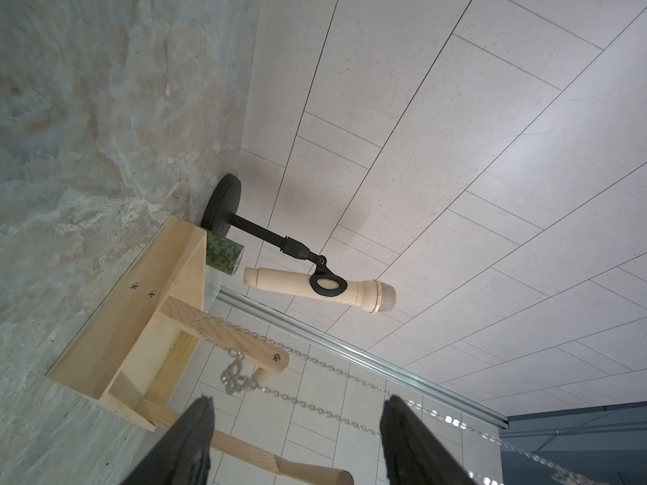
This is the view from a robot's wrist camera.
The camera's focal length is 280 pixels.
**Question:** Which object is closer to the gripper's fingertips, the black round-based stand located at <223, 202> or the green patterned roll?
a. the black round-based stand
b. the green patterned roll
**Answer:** b.

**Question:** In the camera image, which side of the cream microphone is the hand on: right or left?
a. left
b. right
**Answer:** a.

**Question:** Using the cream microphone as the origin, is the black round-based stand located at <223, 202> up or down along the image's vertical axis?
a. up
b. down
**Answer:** a.

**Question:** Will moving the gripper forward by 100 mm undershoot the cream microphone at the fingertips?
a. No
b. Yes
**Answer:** b.

